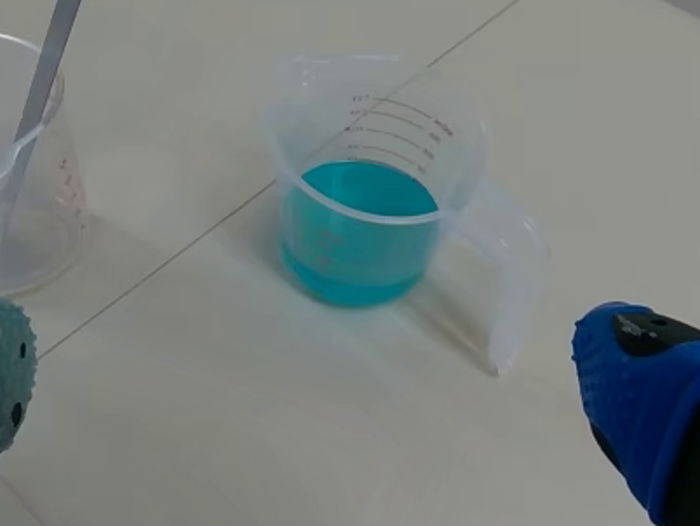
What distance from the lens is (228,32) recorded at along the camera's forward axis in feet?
1.485

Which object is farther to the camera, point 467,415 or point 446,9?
point 446,9

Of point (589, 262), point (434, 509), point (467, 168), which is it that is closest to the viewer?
point (434, 509)

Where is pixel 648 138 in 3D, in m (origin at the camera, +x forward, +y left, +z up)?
(0.426, -0.187, 0.078)

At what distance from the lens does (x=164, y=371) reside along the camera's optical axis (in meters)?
0.308

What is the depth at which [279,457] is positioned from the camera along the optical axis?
289 mm

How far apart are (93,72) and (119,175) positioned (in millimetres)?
86

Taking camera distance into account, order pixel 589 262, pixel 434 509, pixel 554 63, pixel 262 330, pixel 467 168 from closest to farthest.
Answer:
pixel 434 509
pixel 467 168
pixel 262 330
pixel 589 262
pixel 554 63

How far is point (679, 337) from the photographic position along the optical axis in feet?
0.306

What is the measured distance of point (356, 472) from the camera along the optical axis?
0.287 m

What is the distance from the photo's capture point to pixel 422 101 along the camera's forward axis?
12.48 inches

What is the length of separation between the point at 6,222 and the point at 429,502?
21.0 centimetres

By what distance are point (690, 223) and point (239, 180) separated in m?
0.257

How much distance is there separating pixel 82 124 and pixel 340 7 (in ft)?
0.633

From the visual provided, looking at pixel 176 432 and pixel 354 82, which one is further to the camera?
pixel 354 82

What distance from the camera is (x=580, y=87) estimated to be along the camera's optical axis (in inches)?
17.71

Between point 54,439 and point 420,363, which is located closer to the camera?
point 54,439

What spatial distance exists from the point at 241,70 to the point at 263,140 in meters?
0.061

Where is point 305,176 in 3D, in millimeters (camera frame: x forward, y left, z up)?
(339, 22, 42)

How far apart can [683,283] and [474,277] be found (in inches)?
4.56

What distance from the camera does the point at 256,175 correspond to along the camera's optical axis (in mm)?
383

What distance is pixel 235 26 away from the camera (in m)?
0.456

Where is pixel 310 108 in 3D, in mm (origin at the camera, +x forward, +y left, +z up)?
(318, 18, 70)
